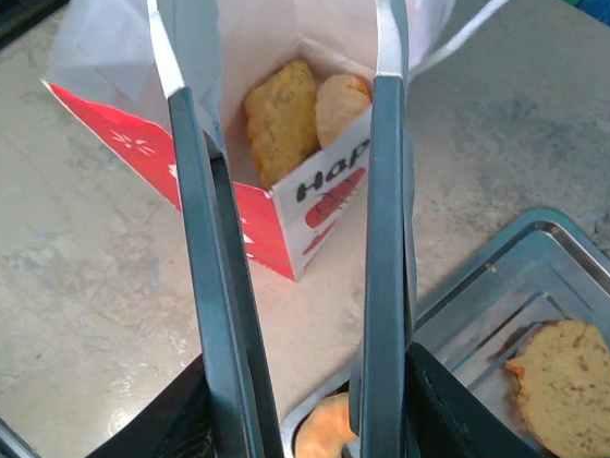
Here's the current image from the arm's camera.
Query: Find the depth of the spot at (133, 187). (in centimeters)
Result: Roughly 44 centimeters from the viewpoint.
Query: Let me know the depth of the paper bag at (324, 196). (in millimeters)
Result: Estimated at 211 millimeters.
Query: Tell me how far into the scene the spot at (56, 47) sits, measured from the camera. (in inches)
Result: It's 7 inches away.
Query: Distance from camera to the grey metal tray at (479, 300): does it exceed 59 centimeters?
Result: nope
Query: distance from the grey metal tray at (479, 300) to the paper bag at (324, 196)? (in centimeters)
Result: About 26 centimeters.
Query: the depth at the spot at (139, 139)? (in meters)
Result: About 0.19 meters.
